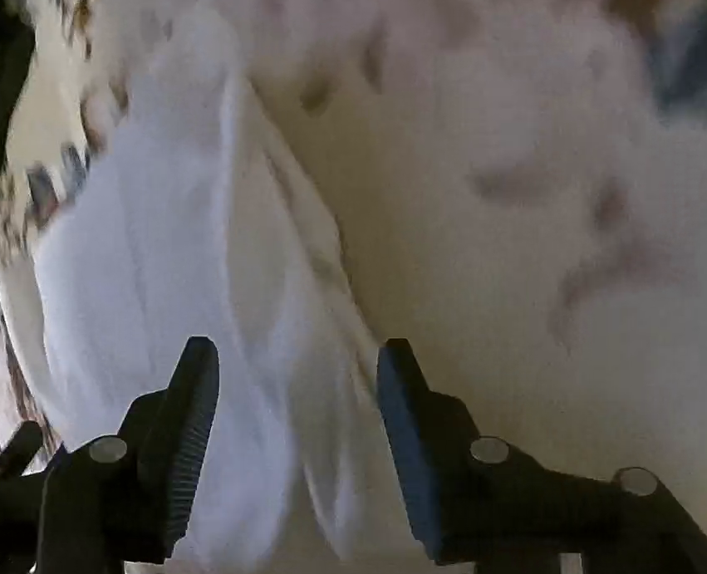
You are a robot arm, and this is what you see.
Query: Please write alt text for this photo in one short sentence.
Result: An open black gripper reaches over a rumpled white cloth lying on a pale, patterned surface.
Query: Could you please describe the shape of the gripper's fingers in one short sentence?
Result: They are long and narrow towards their blunt tips, and wider at the base.
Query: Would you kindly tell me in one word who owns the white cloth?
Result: Unknown
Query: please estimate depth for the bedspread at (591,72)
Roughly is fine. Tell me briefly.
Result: Roughly 12 cm.
